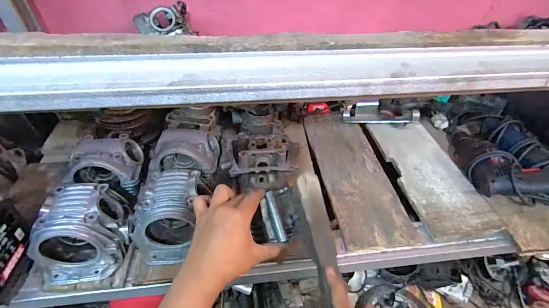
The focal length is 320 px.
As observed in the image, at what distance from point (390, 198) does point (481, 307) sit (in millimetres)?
691

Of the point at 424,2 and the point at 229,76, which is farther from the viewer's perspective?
the point at 424,2

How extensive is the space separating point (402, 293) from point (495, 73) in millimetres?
1019

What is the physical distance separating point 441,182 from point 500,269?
61.8 centimetres

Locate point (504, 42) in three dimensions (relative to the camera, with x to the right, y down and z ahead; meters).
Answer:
(0.232, -0.113, 0.308)

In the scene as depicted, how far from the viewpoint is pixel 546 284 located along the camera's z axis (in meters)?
0.926

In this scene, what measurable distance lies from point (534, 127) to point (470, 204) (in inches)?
11.82

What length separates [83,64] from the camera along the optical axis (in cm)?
26.3

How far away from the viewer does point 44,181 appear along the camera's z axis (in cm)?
65.9

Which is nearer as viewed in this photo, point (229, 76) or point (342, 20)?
point (229, 76)

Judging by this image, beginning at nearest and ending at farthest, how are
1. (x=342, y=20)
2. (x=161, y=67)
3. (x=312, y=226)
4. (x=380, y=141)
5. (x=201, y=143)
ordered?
(x=161, y=67)
(x=312, y=226)
(x=201, y=143)
(x=380, y=141)
(x=342, y=20)

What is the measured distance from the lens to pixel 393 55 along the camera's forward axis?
0.957 feet

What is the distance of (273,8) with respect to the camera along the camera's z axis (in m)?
0.845

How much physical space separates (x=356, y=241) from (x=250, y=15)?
0.628 metres

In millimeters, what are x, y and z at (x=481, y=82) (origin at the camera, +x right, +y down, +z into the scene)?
(199, -69, 294)

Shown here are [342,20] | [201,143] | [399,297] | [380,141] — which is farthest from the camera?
[399,297]

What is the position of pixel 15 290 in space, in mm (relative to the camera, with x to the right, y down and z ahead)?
(-400, 212, 513)

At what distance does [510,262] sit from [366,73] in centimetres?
112.7

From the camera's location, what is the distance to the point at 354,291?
1074 millimetres

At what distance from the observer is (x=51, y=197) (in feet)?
1.677

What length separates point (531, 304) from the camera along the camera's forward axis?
99.0 centimetres

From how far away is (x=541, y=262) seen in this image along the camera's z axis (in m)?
0.972

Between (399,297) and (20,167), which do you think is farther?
(399,297)
